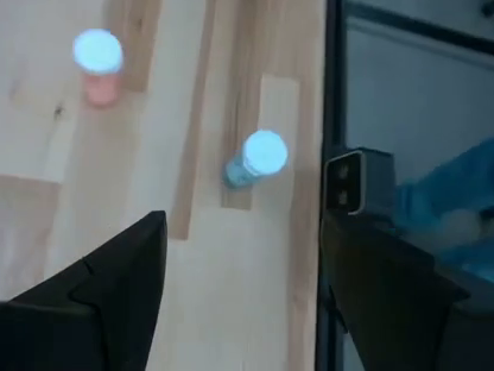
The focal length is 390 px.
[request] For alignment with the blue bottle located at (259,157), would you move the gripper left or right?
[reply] right
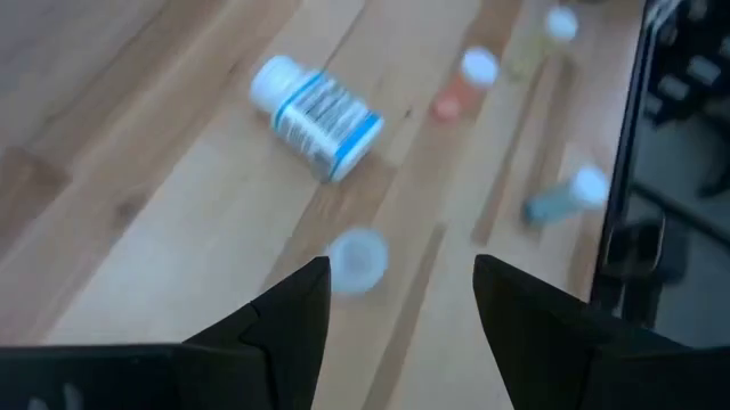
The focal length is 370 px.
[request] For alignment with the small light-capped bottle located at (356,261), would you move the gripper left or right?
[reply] left
